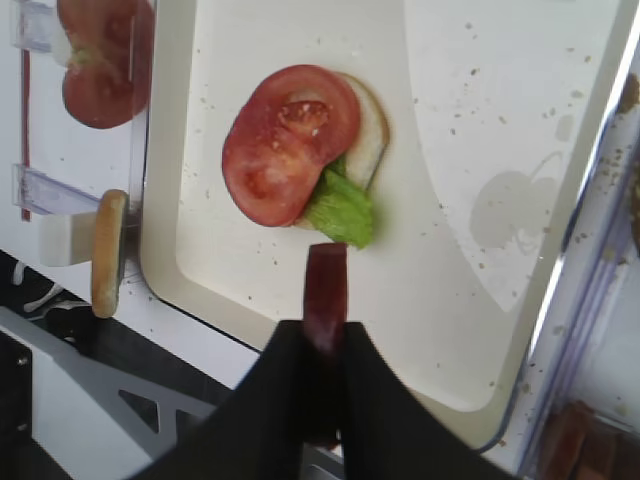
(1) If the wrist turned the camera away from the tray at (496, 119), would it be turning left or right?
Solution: left
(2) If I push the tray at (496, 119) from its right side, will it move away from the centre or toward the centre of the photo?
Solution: toward the centre
